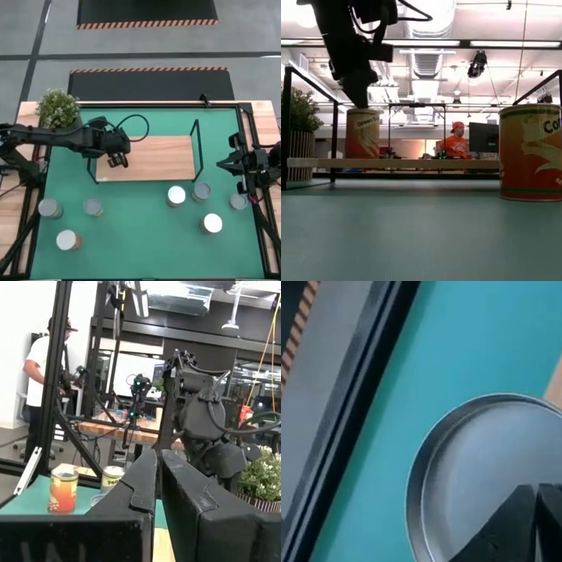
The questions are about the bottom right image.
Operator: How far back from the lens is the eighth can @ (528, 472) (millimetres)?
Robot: The eighth can @ (528, 472) sits 114 mm from the camera.
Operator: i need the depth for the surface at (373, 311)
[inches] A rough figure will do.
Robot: Seen from the camera, the surface at (373, 311) lies at a depth of 13 in.
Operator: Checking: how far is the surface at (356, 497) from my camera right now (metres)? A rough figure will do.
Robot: The distance between the lens and the surface at (356, 497) is 0.34 m.
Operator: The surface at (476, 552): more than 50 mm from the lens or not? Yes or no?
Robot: Yes
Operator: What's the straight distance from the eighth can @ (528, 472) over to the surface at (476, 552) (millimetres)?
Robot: Measured in 3D, the distance from the eighth can @ (528, 472) to the surface at (476, 552) is 53 mm.
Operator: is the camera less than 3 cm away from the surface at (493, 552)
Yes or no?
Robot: No
